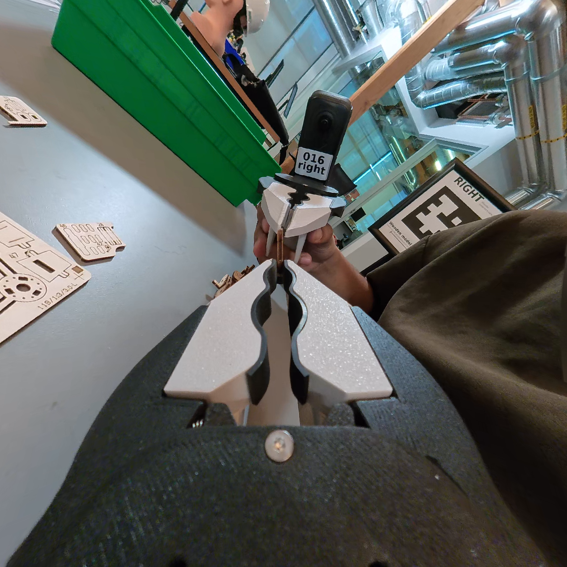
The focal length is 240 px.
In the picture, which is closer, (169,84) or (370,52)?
(169,84)

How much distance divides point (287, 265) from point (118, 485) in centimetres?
9.9

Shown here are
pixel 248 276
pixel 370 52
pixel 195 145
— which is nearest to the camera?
pixel 248 276

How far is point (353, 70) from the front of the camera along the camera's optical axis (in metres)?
4.463

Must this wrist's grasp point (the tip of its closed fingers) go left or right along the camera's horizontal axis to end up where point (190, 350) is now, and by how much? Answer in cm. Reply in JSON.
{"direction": "left", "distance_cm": 3.0}

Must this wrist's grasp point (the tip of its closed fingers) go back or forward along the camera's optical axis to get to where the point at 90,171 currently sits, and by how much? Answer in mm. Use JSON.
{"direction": "forward", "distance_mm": 44}

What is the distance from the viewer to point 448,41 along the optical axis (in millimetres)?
2204

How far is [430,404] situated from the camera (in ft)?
0.203

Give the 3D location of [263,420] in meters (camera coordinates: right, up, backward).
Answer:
(-0.016, -0.108, -0.189)

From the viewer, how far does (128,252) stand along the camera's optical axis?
18.0 cm

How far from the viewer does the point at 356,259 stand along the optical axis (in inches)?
119.94

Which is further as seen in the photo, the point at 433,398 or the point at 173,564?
the point at 433,398

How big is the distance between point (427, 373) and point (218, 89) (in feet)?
1.861

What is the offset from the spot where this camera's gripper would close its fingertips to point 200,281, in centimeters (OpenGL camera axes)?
(-7.9, -1.3, -7.3)

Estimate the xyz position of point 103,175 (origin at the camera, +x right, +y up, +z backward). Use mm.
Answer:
(-156, 93, -206)

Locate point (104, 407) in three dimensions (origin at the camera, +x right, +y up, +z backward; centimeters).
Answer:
(-4.7, -3.2, -6.2)

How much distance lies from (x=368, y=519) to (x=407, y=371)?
0.130 feet

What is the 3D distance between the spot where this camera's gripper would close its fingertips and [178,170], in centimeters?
26.4

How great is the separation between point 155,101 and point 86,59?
7.1 cm

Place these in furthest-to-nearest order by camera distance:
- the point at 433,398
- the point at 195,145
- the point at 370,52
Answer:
the point at 370,52 > the point at 195,145 > the point at 433,398

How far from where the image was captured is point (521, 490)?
0.511 feet

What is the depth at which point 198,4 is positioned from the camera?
3951mm

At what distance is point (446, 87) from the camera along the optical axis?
2.844 meters

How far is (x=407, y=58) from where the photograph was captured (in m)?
2.141

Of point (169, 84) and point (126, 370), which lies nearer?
point (126, 370)

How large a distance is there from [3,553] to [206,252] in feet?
0.738

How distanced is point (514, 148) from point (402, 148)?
8.084 ft
